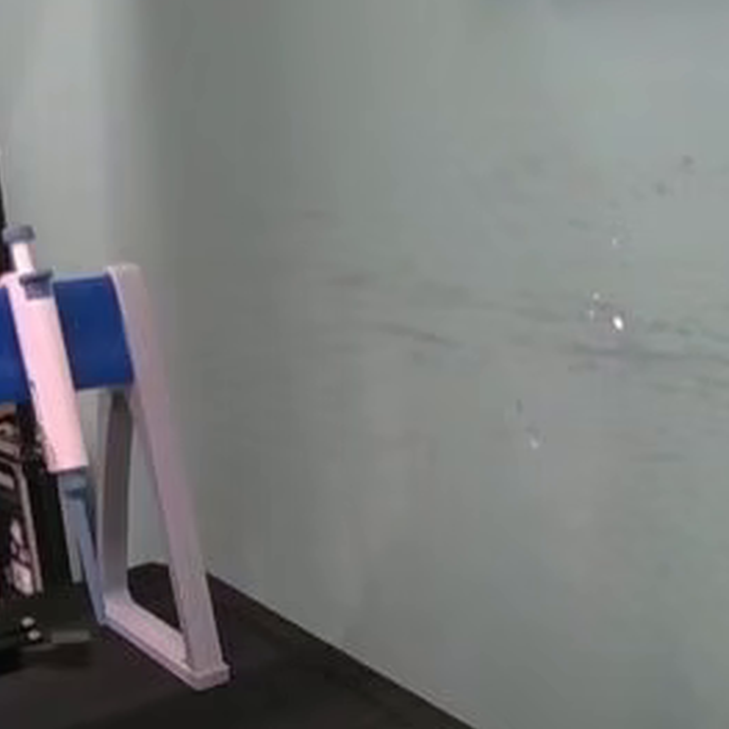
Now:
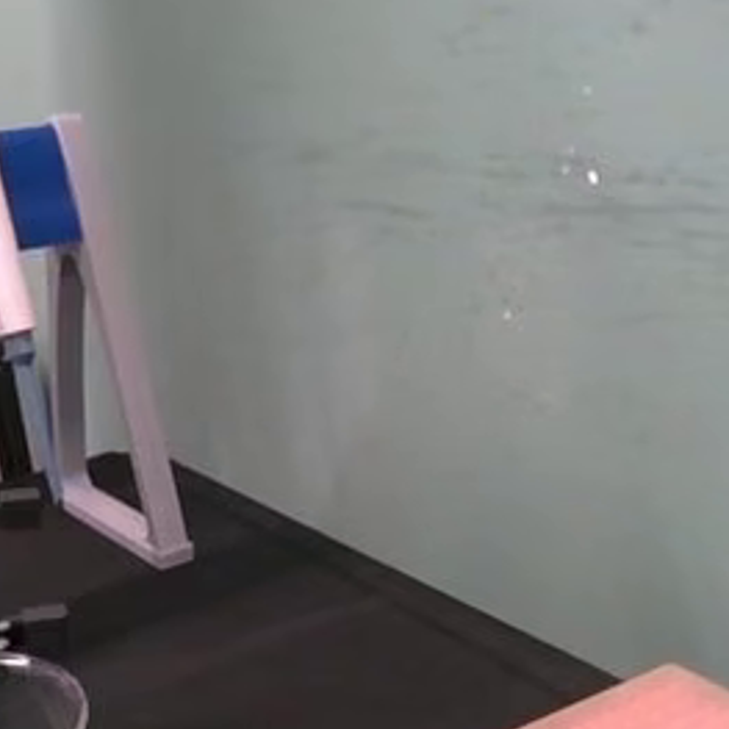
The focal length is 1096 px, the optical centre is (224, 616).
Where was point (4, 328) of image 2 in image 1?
[57, 464]
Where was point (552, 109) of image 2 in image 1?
[581, 258]
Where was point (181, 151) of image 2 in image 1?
[225, 268]
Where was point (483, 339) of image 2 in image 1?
[512, 465]
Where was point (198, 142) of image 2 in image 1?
[241, 262]
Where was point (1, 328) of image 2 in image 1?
[55, 463]
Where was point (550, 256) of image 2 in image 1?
[577, 393]
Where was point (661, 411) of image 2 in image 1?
[682, 546]
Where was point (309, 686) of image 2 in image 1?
out of view
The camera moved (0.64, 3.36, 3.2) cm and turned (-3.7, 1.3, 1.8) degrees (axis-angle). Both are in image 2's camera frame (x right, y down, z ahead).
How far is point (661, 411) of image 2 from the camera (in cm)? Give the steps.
Same point in image 1: (682, 546)
Lens distortion: small
Corrected for the turn = (682, 546) rotated by (3.7, -1.3, -1.8) degrees = (652, 462)
Disparity in y = 462 - 411 = 51 px
Pixels from centre = 462 - 616 = -154 px
Depth = (focal length · move down - pixels from centre · move ahead) / disparity = (1096 · 3.36 - (-154) · 3.2) / 51 = (3682.56 - (-492.8)) / 51 = 4175.36 / 51 = 81.9 cm
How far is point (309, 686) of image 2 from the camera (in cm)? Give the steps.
Same point in image 1: out of view, so can't triangulate
Depth ≈ 57.0 cm
